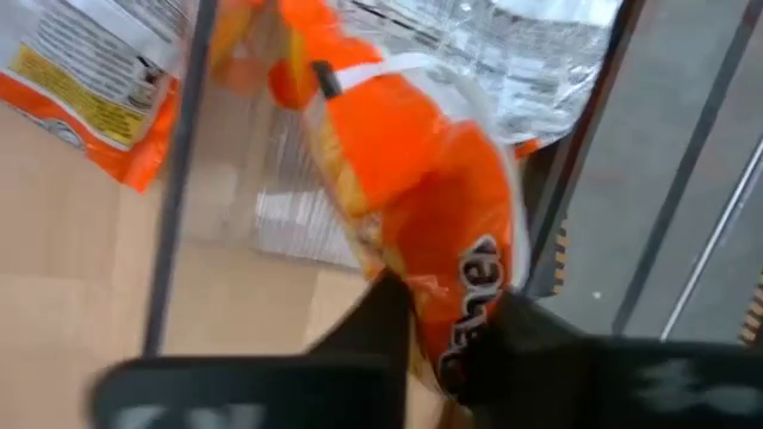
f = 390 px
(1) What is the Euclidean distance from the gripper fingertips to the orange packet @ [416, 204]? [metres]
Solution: Roughly 0.041 m
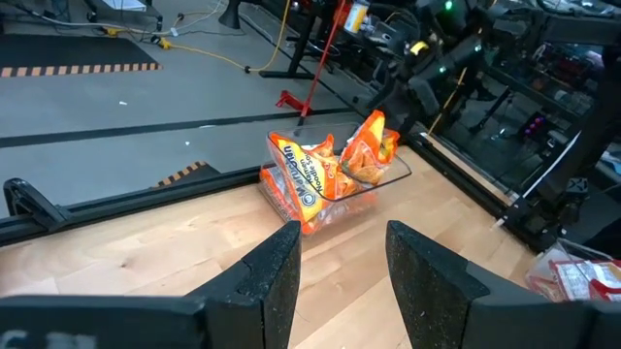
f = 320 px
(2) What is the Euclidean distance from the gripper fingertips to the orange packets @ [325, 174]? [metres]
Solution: Roughly 0.355 m
